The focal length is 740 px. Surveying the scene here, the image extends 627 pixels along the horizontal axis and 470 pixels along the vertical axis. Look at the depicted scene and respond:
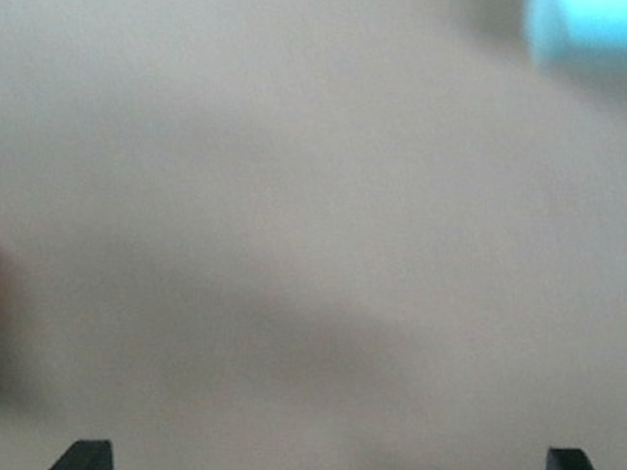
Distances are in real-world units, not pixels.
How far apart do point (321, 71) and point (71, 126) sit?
0.10 metres

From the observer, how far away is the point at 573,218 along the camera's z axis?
0.26 m

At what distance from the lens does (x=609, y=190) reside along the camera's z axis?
10.04 inches

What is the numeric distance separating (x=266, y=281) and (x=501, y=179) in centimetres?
9.4

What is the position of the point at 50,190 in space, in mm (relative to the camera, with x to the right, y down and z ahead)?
(-98, -17, 285)

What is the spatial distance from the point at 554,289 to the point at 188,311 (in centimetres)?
13.5

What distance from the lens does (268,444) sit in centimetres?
28.1

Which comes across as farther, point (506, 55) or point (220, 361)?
point (220, 361)

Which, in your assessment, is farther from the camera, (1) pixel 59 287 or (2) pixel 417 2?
(1) pixel 59 287

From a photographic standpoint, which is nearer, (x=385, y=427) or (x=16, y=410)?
(x=385, y=427)

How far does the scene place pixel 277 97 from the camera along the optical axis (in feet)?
0.88

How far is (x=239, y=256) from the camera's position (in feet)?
0.91

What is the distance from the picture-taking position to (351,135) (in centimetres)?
26.7

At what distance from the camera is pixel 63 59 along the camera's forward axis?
0.918 ft

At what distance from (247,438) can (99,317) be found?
7.2 centimetres

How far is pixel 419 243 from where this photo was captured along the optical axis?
0.27m

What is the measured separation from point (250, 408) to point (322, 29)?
14.3 cm

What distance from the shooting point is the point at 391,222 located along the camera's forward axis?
267 millimetres

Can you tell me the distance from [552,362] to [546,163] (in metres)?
0.07

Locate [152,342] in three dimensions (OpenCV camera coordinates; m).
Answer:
(-0.060, 0.040, 0.284)

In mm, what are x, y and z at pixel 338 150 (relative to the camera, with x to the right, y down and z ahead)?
(9, -31, 268)
